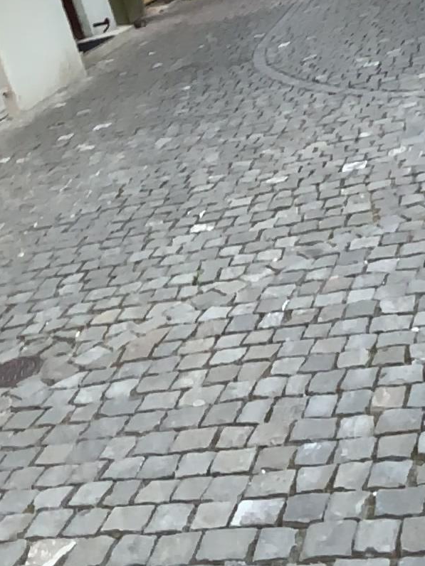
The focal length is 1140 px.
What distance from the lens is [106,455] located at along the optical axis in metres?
2.96

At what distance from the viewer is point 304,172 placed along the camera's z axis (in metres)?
4.72

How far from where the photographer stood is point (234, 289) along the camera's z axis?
3.74 metres

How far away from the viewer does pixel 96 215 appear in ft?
16.3

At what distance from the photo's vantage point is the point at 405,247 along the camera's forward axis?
3.68 meters

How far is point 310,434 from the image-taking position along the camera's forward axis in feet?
9.12

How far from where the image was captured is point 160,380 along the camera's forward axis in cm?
329

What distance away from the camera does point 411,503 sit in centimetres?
239

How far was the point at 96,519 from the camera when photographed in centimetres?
269
